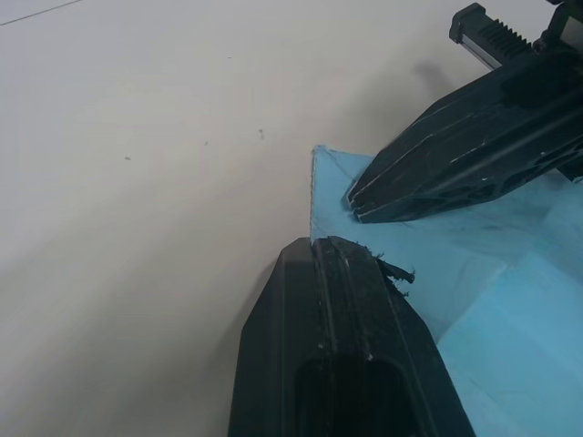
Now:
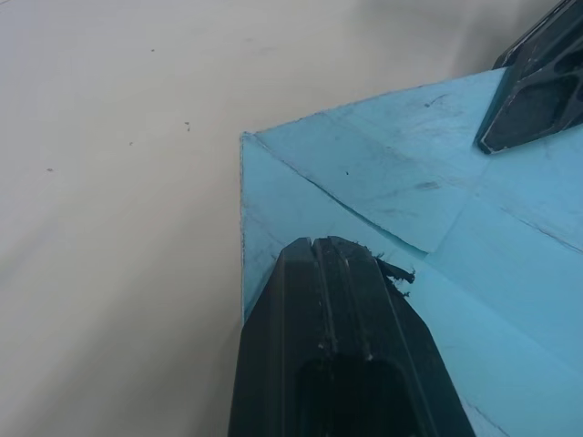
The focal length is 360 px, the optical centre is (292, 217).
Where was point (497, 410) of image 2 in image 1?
out of view
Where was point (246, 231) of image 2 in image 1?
hidden
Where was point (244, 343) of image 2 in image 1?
on the gripper
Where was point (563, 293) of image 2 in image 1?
out of view
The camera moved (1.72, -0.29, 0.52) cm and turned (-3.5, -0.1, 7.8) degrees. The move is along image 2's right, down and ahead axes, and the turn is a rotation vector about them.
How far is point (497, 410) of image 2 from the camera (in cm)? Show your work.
In image 1: out of view, so can't triangulate
Depth ≈ 8.0 cm
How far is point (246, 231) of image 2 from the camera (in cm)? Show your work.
In image 1: hidden, so can't triangulate
Depth ≈ 10.2 cm
